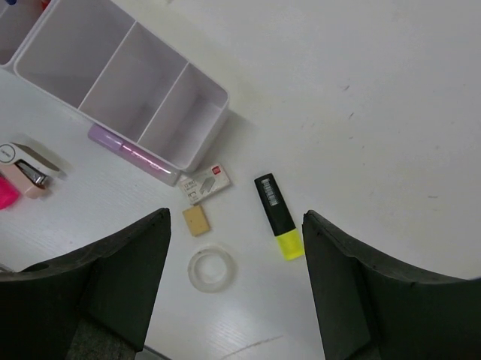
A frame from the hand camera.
Please say if the tan eraser near column 197, row 220 is on the left or right of the tool. left
Project the fingertip-to-small staple box near column 204, row 184 vector onto the approach axis: how long is it (centimeters)? Round it. 14cm
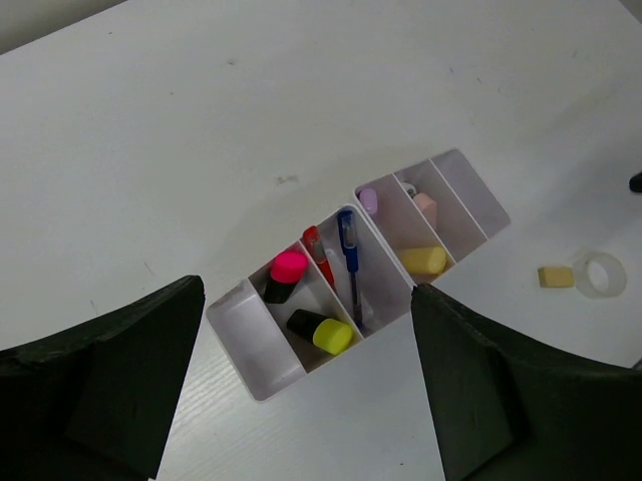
Please say if the blue pen near column 350, row 261 is on the left or right of the tool. right
Project the fingertip-to-yellow-capped highlighter near column 326, row 333 vector onto the approach axis: how long is it (centimeters)? Round it. 6cm
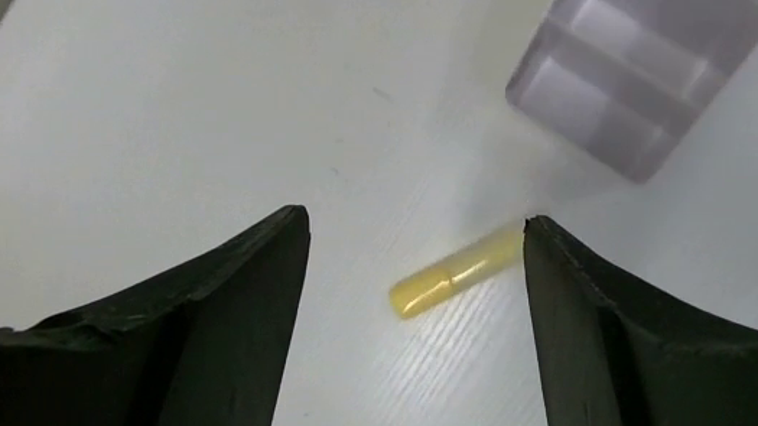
Please say if the cream stick near column 458, row 267 is on the left or right of the tool. right
Project the fingertip-to-cream stick near column 458, row 267 vector onto the approach axis: how long is it (centimeters)? Round it. 10cm
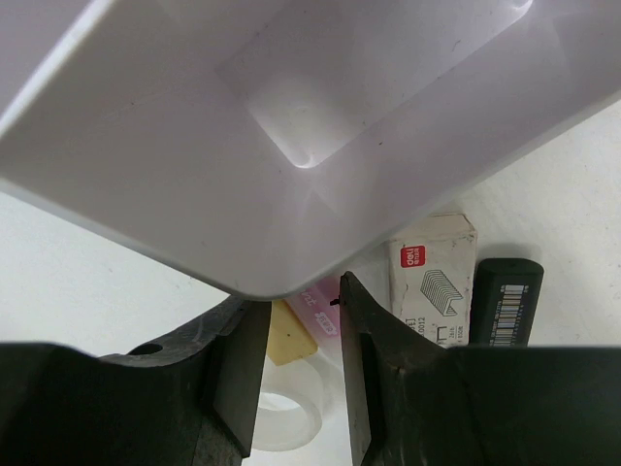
Please say if the white staple box near column 433, row 277 is on the left or right of the tool. right
